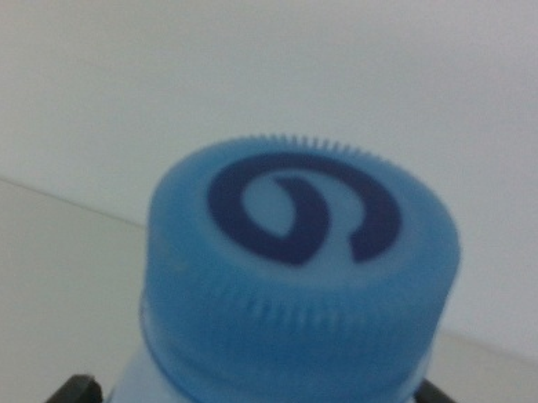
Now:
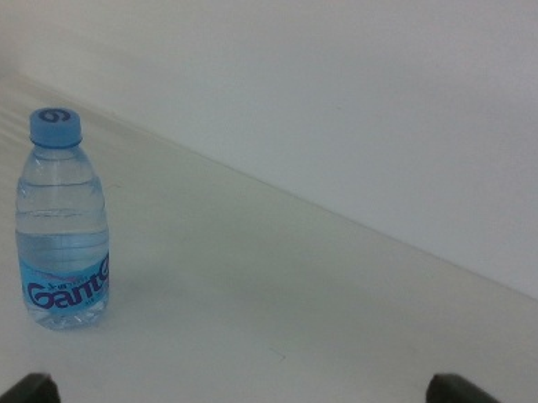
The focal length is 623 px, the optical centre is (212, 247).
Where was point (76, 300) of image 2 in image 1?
out of view
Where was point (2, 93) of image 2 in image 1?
out of view
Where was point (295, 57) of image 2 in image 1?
[65, 23]
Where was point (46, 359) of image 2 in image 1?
out of view
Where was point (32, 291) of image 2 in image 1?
out of view
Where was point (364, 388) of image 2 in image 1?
out of view
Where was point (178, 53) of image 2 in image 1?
out of view
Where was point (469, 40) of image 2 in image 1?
out of view
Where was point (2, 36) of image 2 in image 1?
out of view
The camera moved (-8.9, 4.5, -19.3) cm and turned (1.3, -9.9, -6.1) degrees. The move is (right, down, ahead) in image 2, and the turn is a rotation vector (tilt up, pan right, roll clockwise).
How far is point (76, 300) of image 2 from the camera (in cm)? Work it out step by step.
Same point in image 1: out of view, so can't triangulate
Depth by eye ≈ 44.9 cm
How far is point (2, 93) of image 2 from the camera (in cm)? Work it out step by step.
Same point in image 1: out of view, so can't triangulate
Depth by eye ≈ 79.2 cm
